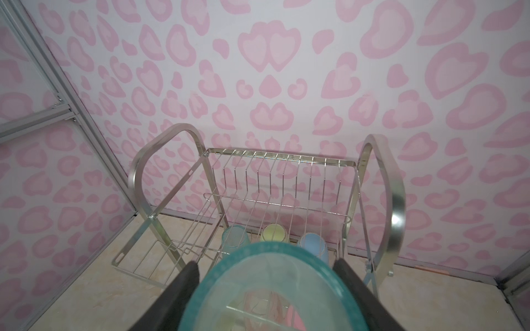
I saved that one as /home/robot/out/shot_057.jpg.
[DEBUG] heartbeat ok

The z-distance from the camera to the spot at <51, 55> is 0.49 m.
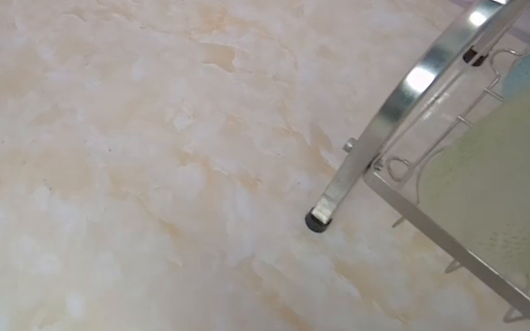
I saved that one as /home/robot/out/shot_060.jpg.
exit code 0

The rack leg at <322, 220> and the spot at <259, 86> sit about 0.13 m from each other.
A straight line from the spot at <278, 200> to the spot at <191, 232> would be 0.07 m long.
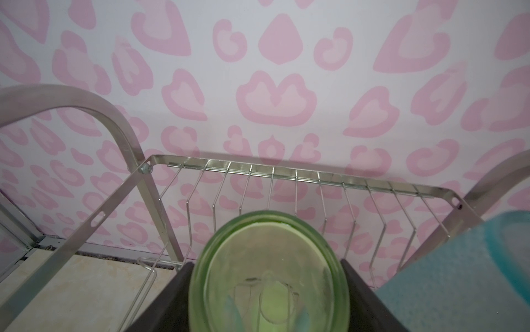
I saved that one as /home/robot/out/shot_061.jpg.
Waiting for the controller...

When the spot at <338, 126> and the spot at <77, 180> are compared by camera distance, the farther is the spot at <77, 180>.
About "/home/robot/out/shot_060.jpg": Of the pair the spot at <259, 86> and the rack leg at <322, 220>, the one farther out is the spot at <259, 86>.
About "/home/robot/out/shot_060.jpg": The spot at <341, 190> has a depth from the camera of 0.31 m.
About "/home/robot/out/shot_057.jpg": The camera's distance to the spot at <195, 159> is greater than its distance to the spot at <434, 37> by 0.29 m.
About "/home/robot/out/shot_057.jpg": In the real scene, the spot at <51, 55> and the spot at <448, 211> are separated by 1.05 m, point to point.
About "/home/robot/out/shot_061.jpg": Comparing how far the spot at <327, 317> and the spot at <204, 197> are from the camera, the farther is the spot at <204, 197>.
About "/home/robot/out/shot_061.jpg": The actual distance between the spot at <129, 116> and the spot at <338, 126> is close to 0.30 m.
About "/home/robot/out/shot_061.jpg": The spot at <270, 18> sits 0.20 m from the camera.
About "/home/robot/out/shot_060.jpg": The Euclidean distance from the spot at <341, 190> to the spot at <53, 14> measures 0.30 m.
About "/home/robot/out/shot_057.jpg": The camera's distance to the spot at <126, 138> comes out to 0.60 m.
